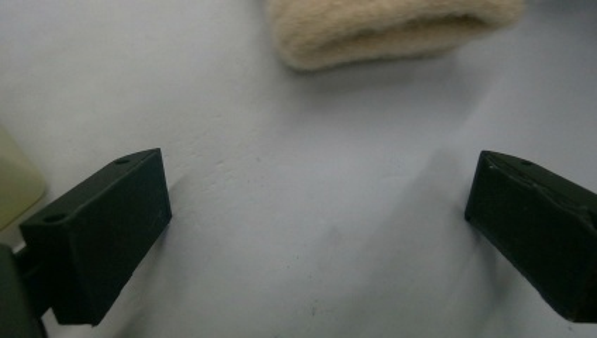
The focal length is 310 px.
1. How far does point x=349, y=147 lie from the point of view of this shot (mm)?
The depth is 106 mm.
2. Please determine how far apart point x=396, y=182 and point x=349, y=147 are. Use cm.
roughly 1.9 cm
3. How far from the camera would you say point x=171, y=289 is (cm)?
Estimated at 8.6 cm.
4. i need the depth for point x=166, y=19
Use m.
It's roughly 0.128 m from the lens.
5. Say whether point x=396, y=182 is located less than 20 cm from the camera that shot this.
Yes
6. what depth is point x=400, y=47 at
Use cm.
9.9 cm, roughly.
